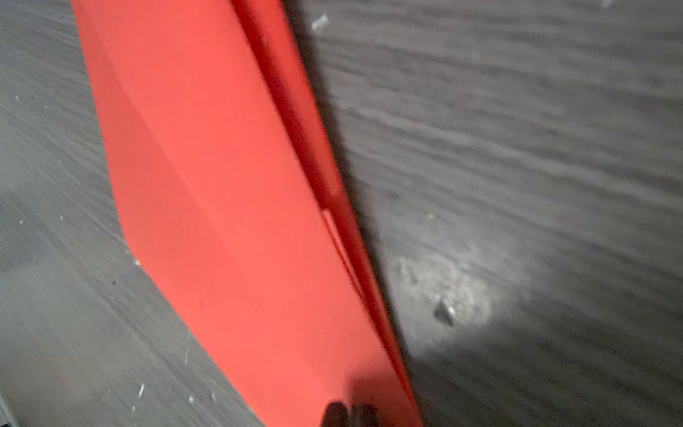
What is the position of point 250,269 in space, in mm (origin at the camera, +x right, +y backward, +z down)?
(-22, -110, 12)

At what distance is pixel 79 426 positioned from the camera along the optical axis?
0.861 ft

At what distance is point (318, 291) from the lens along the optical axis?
0.10 meters

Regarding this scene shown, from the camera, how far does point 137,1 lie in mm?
107

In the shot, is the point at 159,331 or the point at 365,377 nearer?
the point at 365,377

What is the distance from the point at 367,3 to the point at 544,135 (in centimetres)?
3.5

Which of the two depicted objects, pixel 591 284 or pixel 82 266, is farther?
pixel 82 266

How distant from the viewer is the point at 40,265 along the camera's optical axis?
0.24 meters

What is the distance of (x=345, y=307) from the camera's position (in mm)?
92

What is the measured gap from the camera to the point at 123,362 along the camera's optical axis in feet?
0.63

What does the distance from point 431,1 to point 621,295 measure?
0.154 ft

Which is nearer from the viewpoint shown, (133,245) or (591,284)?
(591,284)

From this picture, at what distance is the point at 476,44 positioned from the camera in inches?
2.43

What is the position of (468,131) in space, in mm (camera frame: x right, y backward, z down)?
(19, -66, -12)

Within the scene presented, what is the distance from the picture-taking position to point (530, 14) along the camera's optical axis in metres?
0.06

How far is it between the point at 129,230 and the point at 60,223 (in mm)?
76

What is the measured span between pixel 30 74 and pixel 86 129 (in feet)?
0.17

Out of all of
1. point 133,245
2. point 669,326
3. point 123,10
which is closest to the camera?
point 669,326

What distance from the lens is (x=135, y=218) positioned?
146 millimetres

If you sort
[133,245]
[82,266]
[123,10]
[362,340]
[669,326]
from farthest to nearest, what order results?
1. [82,266]
2. [133,245]
3. [123,10]
4. [362,340]
5. [669,326]

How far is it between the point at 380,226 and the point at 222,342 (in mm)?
68

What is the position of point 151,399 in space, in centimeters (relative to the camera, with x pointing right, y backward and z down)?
(-7.1, -18.0, 6.5)
